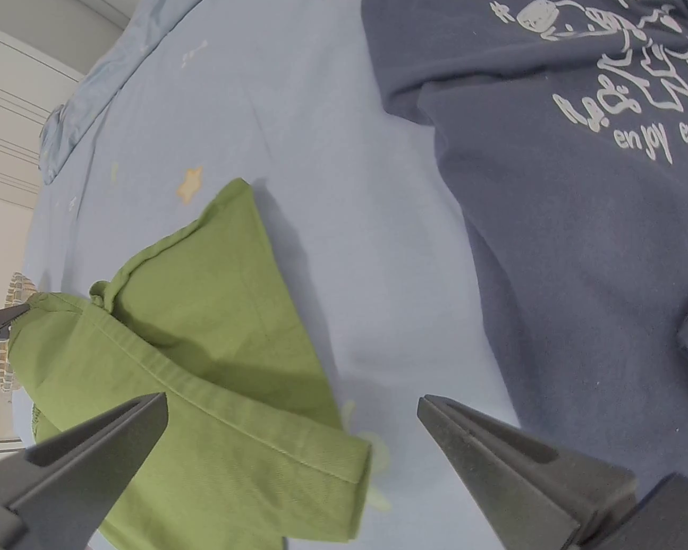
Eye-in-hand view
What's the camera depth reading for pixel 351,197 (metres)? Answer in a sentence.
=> The camera sees pixel 351,197 at a depth of 0.140 m.
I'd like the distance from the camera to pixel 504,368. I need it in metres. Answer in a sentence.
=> From the lens, pixel 504,368 is about 0.100 m away.
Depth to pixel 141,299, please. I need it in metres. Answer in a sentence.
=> In camera coordinates, pixel 141,299 has a depth of 0.171 m.
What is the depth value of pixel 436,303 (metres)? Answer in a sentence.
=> Along the camera's viewing axis, pixel 436,303 is 0.116 m out.
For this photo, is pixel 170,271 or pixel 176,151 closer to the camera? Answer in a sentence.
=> Measured from the camera, the closer of pixel 170,271 and pixel 176,151 is pixel 170,271.
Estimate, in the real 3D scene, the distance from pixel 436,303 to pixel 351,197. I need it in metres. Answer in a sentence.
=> Measured in 3D, the distance from pixel 436,303 to pixel 351,197 is 0.067 m.
